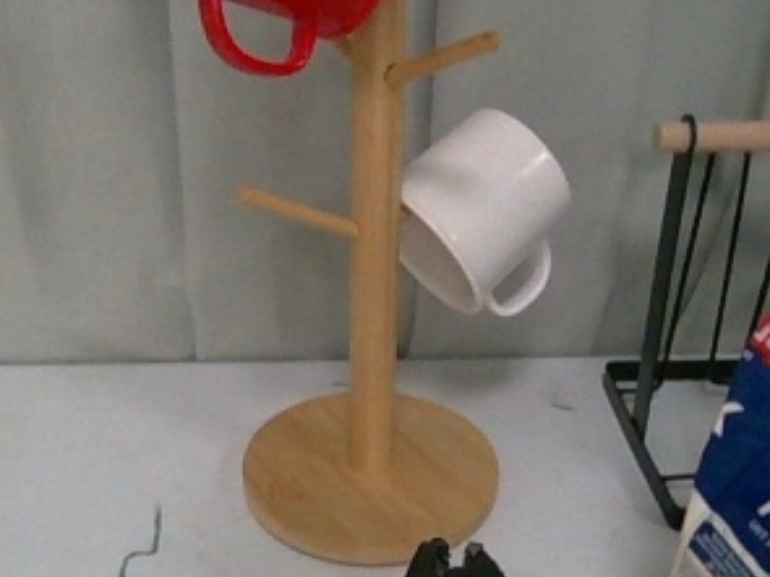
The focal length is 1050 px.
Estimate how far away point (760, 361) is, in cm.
32.3
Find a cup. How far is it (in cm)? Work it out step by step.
Location: (484, 197)
Edges: (421, 283), (550, 154)
Span in the image = sqrt((550 - 421)^2 + (283 - 154)^2) = 182 px
Real span: about 8.4 cm
Depth = focal length * real span / span in the image = 1050 * 8.4 / 182 = 48.5 cm
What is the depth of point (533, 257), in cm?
50.4
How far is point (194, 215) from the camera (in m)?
0.534
